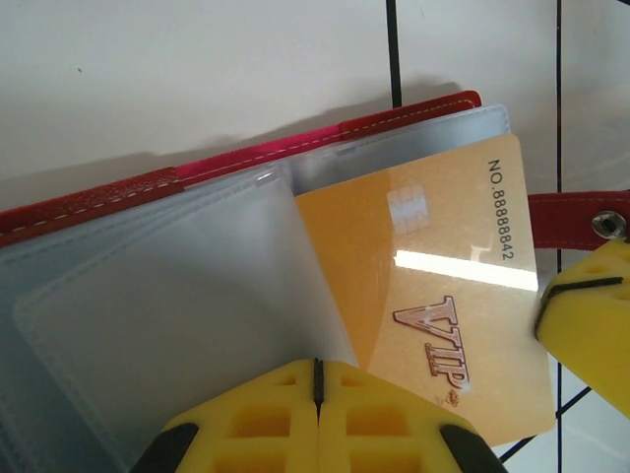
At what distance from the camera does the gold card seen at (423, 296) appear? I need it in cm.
9.5 centimetres.
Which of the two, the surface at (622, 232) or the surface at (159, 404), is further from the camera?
The surface at (622, 232).
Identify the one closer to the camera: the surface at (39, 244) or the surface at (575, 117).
The surface at (39, 244).
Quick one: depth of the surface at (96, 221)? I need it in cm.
6.7 centimetres.
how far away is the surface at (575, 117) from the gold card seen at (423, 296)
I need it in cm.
14.3 centimetres.
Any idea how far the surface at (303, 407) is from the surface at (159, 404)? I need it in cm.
2.8 centimetres.
